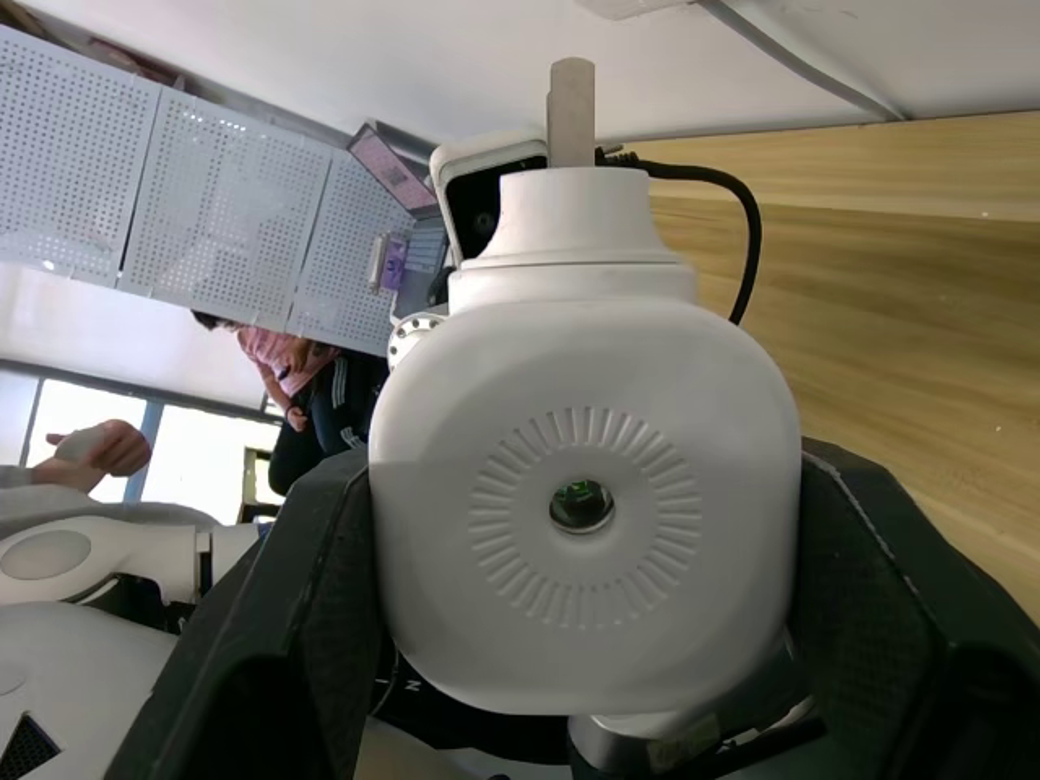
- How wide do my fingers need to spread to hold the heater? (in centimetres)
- I'd estimate 5.1 cm.
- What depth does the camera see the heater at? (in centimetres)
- About 8.4 cm from the camera.
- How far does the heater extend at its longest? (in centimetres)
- Roughly 9.6 cm.
